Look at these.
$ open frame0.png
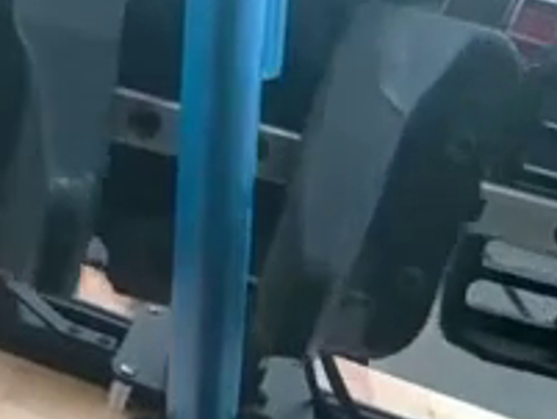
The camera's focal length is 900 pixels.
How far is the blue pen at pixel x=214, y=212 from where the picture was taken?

88 millimetres.

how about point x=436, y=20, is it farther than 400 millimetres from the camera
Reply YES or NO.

NO.

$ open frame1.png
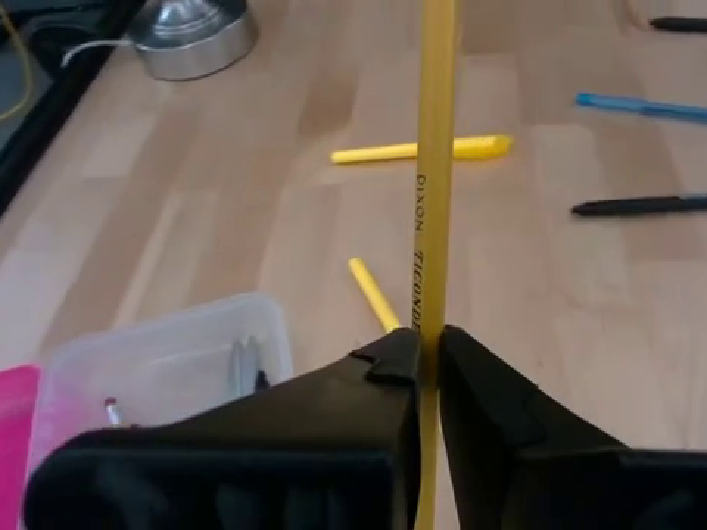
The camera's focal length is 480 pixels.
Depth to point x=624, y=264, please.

288 millimetres.

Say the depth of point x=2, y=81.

2367 millimetres.

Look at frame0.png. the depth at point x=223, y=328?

91 millimetres.

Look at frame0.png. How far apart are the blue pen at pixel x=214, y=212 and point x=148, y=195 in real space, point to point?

96 millimetres.

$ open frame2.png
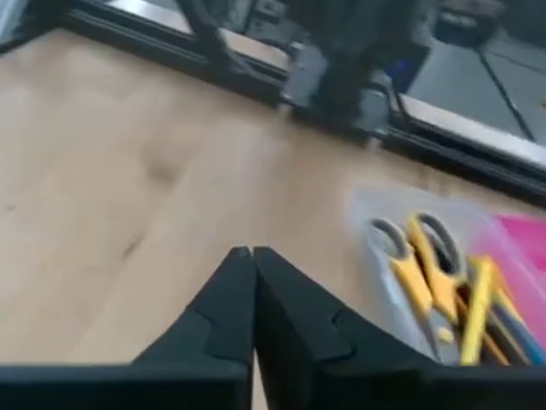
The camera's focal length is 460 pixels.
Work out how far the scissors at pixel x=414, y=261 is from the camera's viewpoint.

368 millimetres.

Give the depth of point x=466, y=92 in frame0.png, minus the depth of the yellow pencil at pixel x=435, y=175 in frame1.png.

66 millimetres.

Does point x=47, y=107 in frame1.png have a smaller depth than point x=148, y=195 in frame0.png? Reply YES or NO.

NO.

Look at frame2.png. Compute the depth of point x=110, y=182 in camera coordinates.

351 millimetres.

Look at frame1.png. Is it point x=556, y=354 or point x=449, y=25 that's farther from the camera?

Point x=556, y=354.

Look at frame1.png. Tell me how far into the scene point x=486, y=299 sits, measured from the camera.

289 millimetres.

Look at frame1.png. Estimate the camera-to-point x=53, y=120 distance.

462 millimetres.

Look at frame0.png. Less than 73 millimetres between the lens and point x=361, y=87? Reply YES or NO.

NO.

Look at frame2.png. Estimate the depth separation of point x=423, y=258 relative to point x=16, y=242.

100 millimetres.

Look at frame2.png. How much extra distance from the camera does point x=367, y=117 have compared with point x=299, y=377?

465 millimetres.

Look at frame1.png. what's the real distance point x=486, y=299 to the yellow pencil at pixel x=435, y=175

213 millimetres.

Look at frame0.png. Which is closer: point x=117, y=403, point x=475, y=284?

Point x=475, y=284.

